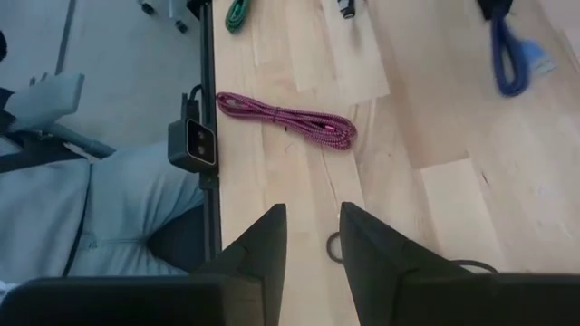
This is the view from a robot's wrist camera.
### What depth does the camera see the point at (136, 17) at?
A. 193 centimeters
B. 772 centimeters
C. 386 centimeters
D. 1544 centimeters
A

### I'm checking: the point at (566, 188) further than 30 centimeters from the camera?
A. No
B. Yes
A

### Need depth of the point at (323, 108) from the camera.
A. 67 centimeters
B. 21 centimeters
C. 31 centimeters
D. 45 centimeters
C

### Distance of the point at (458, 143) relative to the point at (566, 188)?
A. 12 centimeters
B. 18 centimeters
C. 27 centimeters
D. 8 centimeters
D

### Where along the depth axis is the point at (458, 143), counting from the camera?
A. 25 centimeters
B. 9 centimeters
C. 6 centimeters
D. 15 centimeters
A

